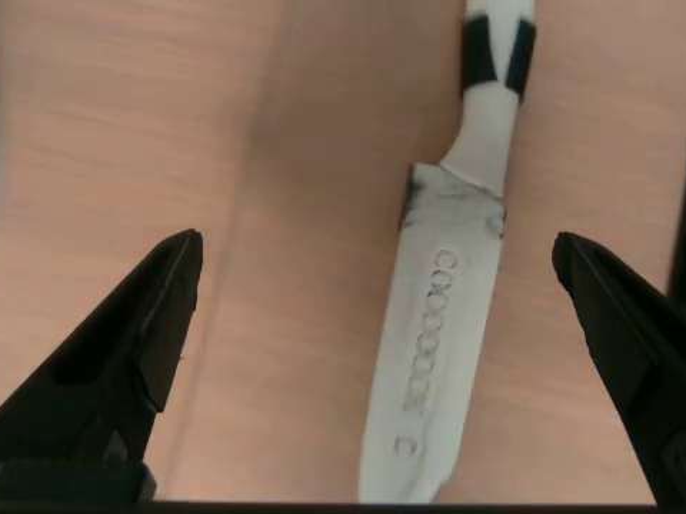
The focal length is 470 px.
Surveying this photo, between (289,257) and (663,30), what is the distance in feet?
0.67

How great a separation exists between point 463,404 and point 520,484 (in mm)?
41

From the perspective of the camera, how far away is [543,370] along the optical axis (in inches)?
7.80

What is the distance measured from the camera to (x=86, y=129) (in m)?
0.22

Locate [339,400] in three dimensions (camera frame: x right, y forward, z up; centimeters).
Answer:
(-0.2, 20.0, -6.2)

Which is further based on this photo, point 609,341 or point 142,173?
point 142,173

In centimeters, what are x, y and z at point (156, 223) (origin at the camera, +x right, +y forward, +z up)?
(-8.5, 21.4, 1.5)

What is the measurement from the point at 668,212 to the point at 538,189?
2.29 inches

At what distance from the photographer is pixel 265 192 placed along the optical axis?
0.699 feet

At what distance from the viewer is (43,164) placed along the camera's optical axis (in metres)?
0.22

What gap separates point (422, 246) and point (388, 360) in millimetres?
50

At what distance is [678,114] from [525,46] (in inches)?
3.01

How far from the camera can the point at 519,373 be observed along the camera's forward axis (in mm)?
199

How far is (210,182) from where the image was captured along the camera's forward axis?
21.5 cm

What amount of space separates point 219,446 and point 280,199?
0.365 feet

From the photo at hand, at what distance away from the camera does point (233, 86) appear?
0.22 meters

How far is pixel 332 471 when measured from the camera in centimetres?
19.7

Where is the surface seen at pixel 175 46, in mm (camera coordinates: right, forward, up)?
(-81, 224, 102)

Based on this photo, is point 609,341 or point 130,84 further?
point 130,84

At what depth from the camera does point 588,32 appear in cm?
21.5

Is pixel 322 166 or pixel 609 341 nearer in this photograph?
pixel 609 341
